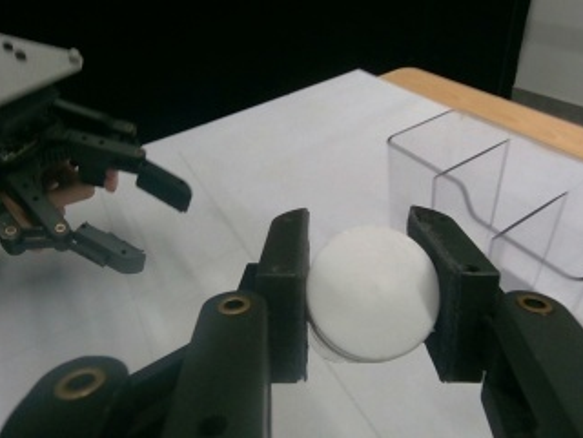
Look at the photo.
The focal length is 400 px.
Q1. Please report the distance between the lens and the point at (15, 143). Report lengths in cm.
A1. Approx. 24.3cm.

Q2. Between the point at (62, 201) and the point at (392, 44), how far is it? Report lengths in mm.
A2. Approx. 1039mm.

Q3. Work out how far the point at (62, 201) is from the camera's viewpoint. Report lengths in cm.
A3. Approx. 29.4cm.

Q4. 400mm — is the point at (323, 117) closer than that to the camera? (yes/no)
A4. No.

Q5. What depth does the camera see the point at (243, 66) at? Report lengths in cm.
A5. Approx. 92.8cm.

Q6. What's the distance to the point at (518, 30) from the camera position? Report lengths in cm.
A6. Approx. 137.7cm.

